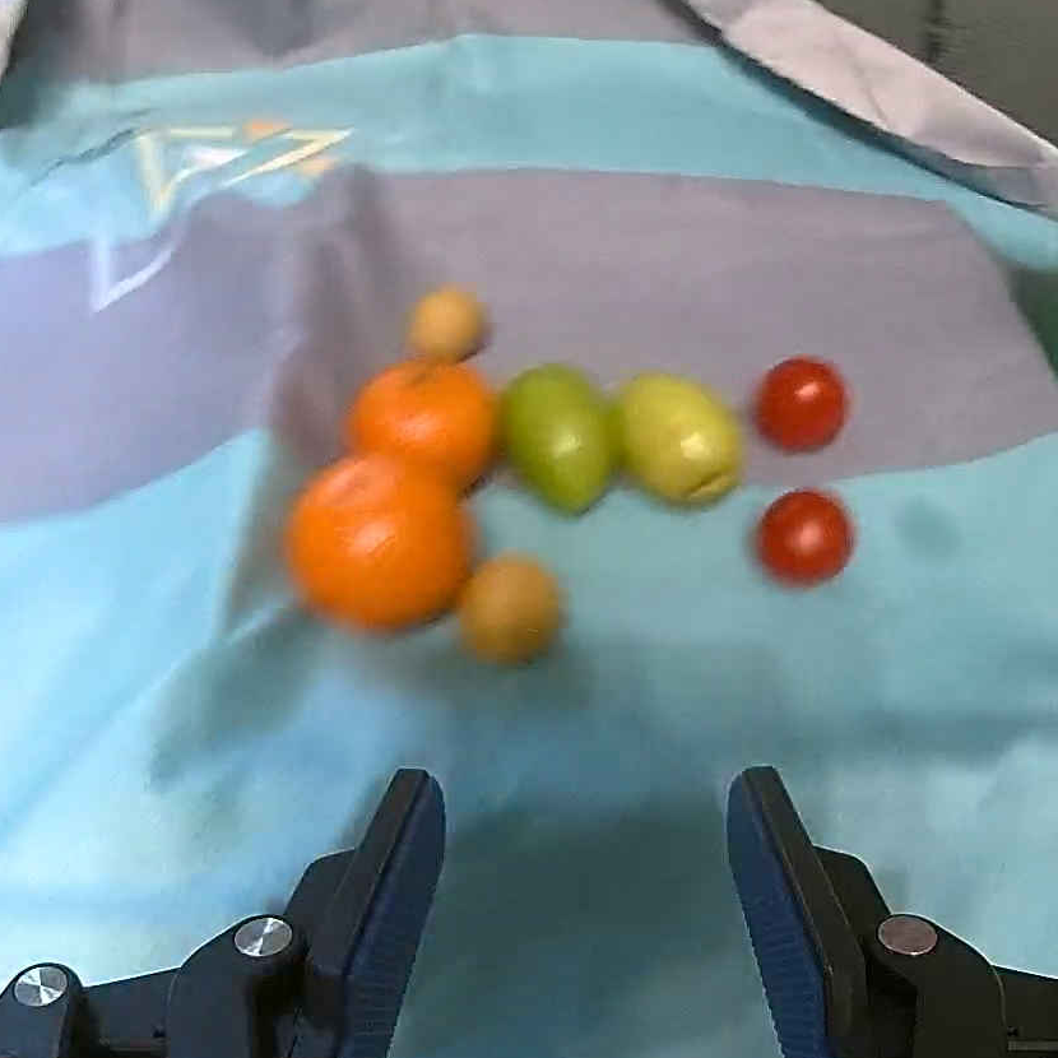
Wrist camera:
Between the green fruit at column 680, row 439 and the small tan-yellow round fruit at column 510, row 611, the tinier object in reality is the small tan-yellow round fruit.
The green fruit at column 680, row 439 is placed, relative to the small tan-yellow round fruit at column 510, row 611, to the right in this shot.
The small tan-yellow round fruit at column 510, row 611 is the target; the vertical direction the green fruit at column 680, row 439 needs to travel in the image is down.
